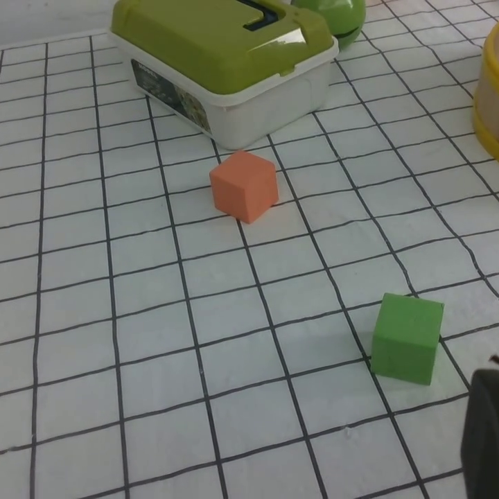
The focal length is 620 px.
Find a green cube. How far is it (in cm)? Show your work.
Pixel: (409, 316)
Edge pixels: (398, 379), (414, 298)
Size in the image = √((414 − 398)² + (379 − 298)²) = 83 px
Physical size ≈ 4.7 cm
Depth = focal length × physical size / size in the image = 620 × 4.7 / 83 = 35.1 cm
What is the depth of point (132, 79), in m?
0.627
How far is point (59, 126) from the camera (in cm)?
59.1
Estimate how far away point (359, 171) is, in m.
0.505
